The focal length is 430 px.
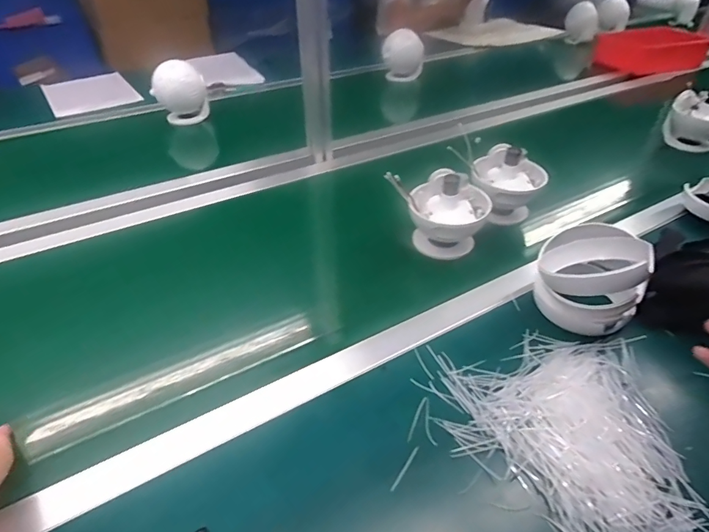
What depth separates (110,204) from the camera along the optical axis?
0.85m

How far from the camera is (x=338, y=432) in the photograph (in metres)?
0.43

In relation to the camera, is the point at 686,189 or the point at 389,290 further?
the point at 389,290

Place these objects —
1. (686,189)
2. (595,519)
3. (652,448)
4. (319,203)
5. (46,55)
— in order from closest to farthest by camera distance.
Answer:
(595,519)
(652,448)
(686,189)
(319,203)
(46,55)

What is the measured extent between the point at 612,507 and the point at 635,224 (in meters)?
0.52

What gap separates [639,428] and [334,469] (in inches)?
12.08

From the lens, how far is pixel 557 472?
39.9cm

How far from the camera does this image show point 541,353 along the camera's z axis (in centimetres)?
50.6

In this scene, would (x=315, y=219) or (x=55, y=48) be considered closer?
(x=315, y=219)

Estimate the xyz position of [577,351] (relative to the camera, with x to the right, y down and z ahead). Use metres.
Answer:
(0.261, 0.101, 0.507)

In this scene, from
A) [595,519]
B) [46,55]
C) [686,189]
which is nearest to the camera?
[595,519]

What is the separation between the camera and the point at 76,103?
1.12m

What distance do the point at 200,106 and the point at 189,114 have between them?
0.03 meters

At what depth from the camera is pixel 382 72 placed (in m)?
1.26

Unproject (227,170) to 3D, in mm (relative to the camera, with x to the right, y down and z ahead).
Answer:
(-275, -206, 929)

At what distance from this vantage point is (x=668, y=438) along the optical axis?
1.403 feet

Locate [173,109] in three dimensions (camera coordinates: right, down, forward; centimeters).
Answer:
(-42.4, -36.7, 100.2)

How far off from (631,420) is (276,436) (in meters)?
0.36

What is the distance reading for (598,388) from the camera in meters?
0.46

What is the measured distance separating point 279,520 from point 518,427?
245mm

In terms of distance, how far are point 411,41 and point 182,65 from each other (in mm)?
634

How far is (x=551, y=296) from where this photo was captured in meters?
0.53

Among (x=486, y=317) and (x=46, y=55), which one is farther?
(x=46, y=55)
